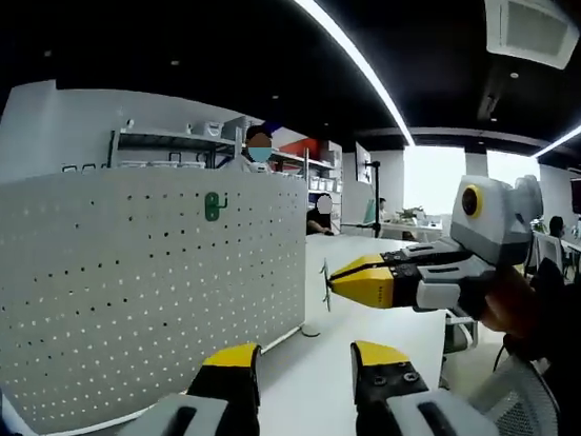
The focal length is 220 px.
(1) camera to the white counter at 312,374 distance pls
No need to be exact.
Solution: around 35 centimetres
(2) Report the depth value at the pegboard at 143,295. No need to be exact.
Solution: around 24 centimetres
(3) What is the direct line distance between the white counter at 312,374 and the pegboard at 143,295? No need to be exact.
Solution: around 33 centimetres
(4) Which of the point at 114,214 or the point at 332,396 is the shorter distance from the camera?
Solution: the point at 114,214
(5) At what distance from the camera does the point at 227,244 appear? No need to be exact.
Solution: around 35 centimetres
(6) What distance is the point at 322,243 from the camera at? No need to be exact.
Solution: around 163 centimetres
